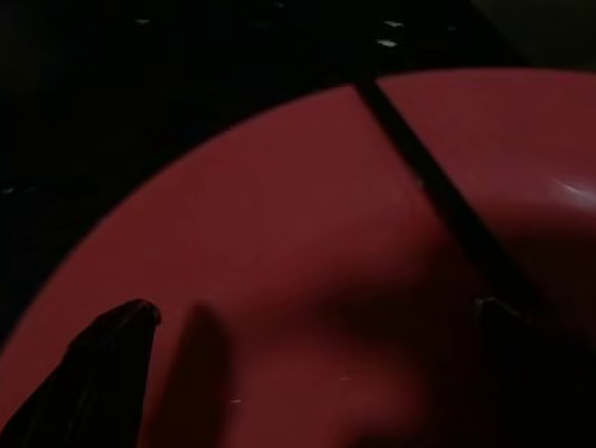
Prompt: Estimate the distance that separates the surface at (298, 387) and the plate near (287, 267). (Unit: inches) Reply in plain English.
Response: Approximately 1.2 inches.

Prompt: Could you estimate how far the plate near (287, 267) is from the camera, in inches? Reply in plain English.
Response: The depth is 5.6 inches.

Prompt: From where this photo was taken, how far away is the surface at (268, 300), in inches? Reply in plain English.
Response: Depth: 5.4 inches.

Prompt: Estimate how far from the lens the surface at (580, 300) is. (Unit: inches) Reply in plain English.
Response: Close to 5.0 inches.

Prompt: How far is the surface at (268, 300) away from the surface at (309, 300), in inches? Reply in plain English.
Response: Around 0.4 inches.

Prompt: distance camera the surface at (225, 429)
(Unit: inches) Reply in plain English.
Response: 4.7 inches, roughly.

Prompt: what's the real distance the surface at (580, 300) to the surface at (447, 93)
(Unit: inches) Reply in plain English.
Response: Around 2.5 inches, point to point.

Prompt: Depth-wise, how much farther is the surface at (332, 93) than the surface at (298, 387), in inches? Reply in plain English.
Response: Approximately 1.3 inches.

